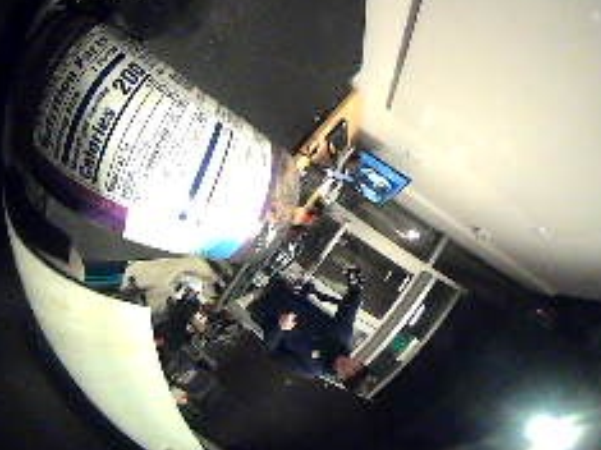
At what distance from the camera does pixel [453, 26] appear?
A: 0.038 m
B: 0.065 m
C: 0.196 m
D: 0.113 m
C: 0.196 m
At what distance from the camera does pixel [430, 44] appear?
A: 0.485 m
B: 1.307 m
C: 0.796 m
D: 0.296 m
D: 0.296 m
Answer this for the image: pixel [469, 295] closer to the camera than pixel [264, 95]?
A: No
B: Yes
A: No
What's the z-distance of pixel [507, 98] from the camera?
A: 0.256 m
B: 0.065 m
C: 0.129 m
A: 0.256 m
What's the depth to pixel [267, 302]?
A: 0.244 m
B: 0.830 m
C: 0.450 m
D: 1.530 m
D: 1.530 m
